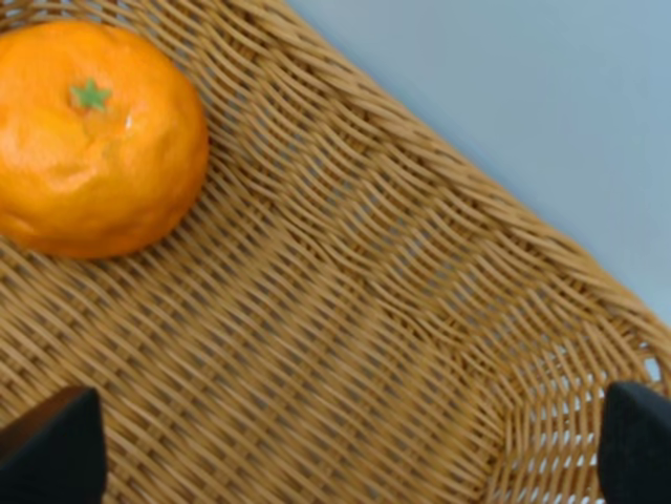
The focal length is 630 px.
How far to the side of the end effector does the orange located at <100, 138> lie (inches)? Answer in JSON. Positive means left. -> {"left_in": 2.8}
In the image, to point at the orange located at <100, 138>, up or down for the end effector? Answer in JSON. -> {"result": "up"}
